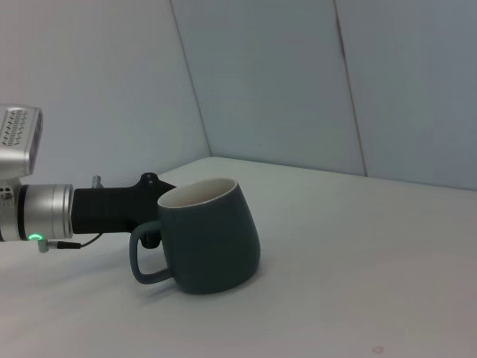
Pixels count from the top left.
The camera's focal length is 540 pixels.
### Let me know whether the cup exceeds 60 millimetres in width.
Yes.

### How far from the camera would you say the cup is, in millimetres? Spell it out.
Four hundred ninety-four millimetres.

